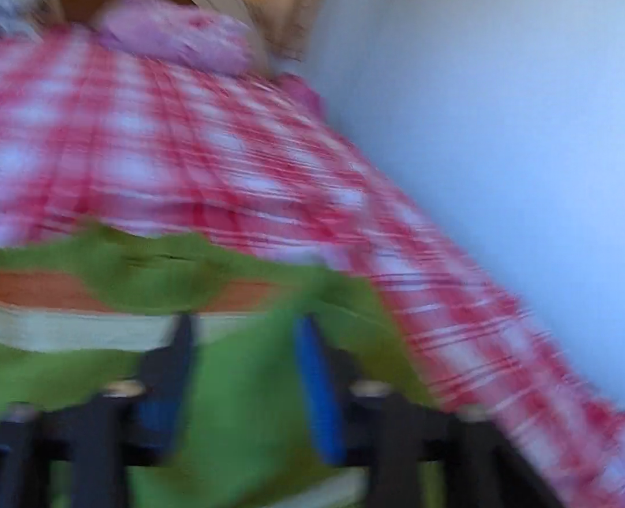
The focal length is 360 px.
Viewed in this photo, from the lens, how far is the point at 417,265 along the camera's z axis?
1.675 feet

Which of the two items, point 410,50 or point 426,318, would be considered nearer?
point 426,318

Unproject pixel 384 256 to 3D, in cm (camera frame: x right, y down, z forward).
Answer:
(10.1, 0.4, 48.6)

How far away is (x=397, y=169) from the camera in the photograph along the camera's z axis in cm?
184.5

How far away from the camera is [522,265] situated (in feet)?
4.22

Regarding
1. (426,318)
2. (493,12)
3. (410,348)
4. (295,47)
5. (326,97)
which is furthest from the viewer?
(326,97)

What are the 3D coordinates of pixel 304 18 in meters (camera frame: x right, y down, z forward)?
(0.014, -1.204, 1.525)

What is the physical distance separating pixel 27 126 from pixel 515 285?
1622mm

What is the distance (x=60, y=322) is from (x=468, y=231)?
159.7 centimetres

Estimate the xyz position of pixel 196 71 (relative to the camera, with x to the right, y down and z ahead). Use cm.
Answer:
(-35.9, -59.7, 99.0)

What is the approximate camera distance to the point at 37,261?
0.21 meters

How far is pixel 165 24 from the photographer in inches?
37.73

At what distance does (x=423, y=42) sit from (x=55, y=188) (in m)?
1.92

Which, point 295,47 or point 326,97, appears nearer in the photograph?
point 295,47

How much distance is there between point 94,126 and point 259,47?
1.36m

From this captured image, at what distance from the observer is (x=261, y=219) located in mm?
417

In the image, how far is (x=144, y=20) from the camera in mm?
931

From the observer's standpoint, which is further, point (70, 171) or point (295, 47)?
point (295, 47)

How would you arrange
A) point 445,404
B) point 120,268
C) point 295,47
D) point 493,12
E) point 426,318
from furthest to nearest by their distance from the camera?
point 295,47, point 493,12, point 426,318, point 445,404, point 120,268

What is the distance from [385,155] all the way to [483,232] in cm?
73.2

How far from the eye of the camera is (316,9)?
1502mm

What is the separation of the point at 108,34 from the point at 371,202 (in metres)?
1.05

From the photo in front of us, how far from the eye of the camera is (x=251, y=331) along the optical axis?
0.808 ft
